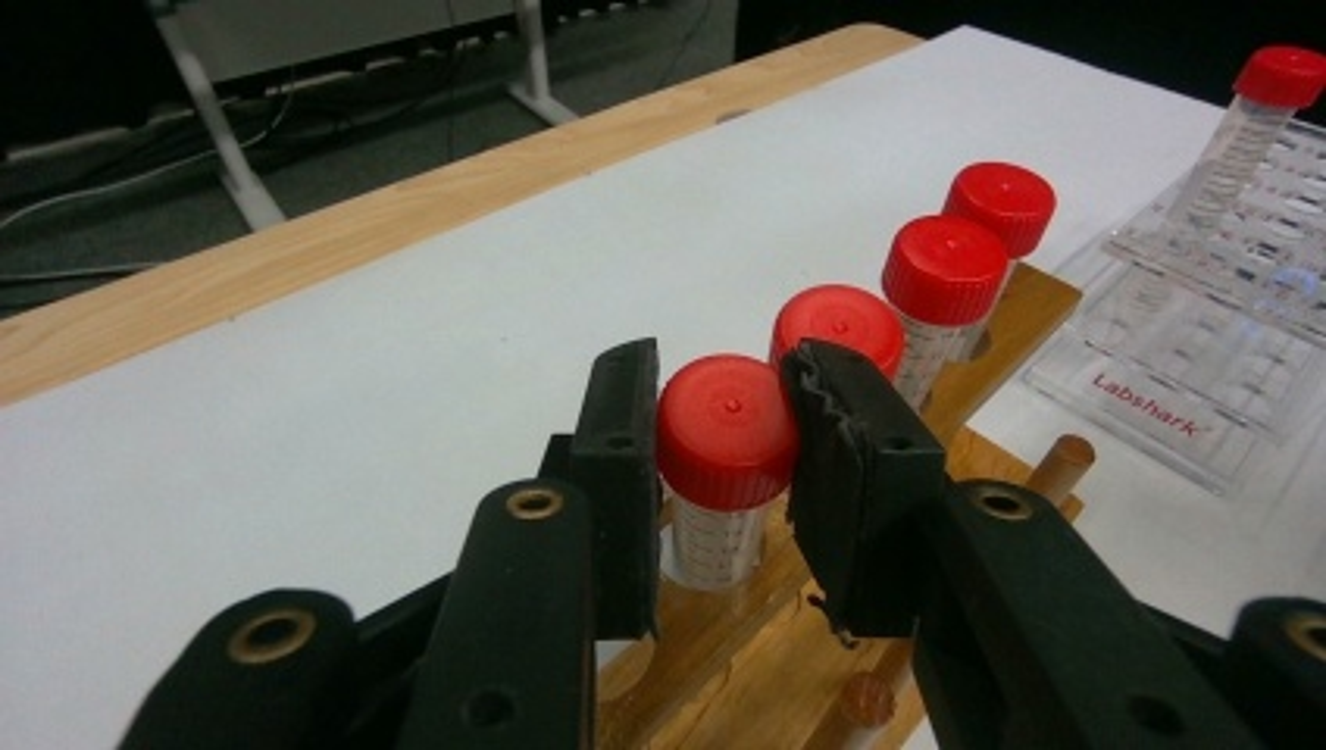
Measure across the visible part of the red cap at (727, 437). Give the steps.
Real size ≈ 2.0 cm
Opposite edges: (727, 354), (727, 510)
Apparent size = 510 - 354 = 156 px
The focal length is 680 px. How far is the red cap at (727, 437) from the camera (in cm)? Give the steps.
Depth = focal length × real size / apparent size = 680 × 2.0 / 156 = 8.7 cm
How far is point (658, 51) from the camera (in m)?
2.097
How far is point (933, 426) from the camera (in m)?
0.155
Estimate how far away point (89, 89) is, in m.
1.582
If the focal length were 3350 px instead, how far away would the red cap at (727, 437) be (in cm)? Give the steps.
Depth = focal length × real size / apparent size = 3350 × 2.0 / 156 = 42.9 cm
